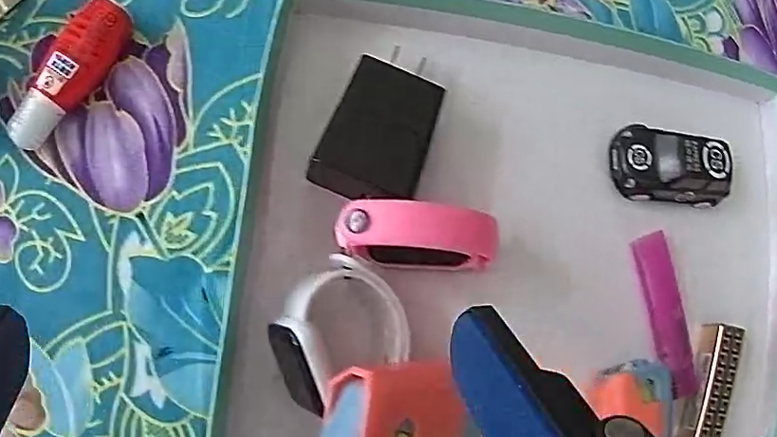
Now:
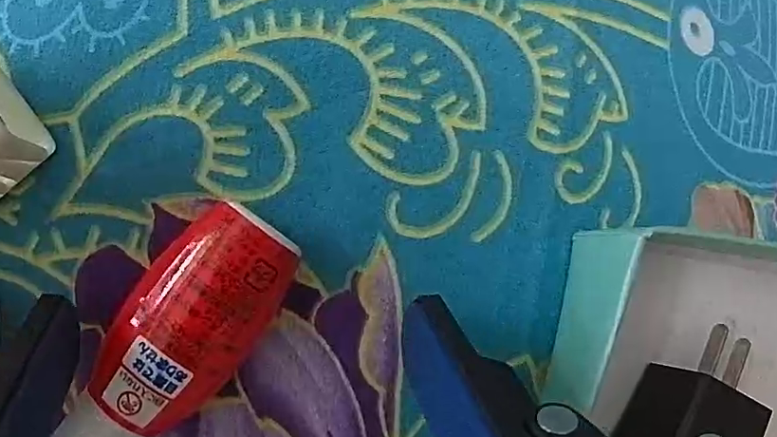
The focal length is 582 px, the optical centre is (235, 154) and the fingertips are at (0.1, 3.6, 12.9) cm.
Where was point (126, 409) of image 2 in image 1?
[46, 85]
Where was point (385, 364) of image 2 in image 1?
[181, 77]
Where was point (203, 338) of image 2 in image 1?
[83, 48]
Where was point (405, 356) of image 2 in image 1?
[192, 72]
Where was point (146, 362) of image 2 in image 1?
[57, 62]
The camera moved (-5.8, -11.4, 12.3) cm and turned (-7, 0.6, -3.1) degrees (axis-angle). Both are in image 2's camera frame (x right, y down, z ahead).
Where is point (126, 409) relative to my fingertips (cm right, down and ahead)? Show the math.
Same point in image 1: (46, 85)
Lens distortion: large, but it mostly cancels out here
With the camera's turn undone = (46, 85) rotated by (7, -0.6, 3.1) degrees = (41, 0)
Shift in y = 0 - 409 = -409 px
Pixels from centre = 0 - 154 = -154 px
Depth = (focal length × move down - pixels from centre × move ahead) / shift = (582 × (-11.4) - (-154) × 12.3) / (-409) = (-6634.8 - (-1894.2)) / (-409) = -4740.6 / (-409) = 11.6 cm
Right of the camera ≈ -2.4 cm
Down from the camera ≈ 5.5 cm
Offset = (right, down, depth) - fingertips = (-2.4, 5.5, 11.6) - (0.1, 3.6, 12.9) = (-2.5, 1.9, -1.3) cm
Between the fingers? maybe
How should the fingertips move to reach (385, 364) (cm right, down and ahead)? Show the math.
Same point in image 1: (181, 77)
Lens distortion: large, but it mostly cancels out here
With the camera's turn undone = (181, 77) rotated by (7, -0.6, 3.1) degrees = (180, 0)
Shift in y = 0 - 364 = -364 px
Pixels from centre = 0 - 154 = -154 px
Depth = (focal length × move down - pixels from centre × move ahead) / shift = (582 × (-11.4) - (-154) × 12.3) / (-364) = (-6634.8 - (-1894.2)) / (-364) = -4740.6 / (-364) = 13.0 cm
Right of the camera ≈ 3.6 cm
Down from the camera ≈ 5.0 cm
Offset = (right, down, depth) - fingertips = (3.6, 5.0, 13.0) - (0.1, 3.6, 12.9) = (3.5, 1.4, 0.1) cm
Between the fingers? maybe
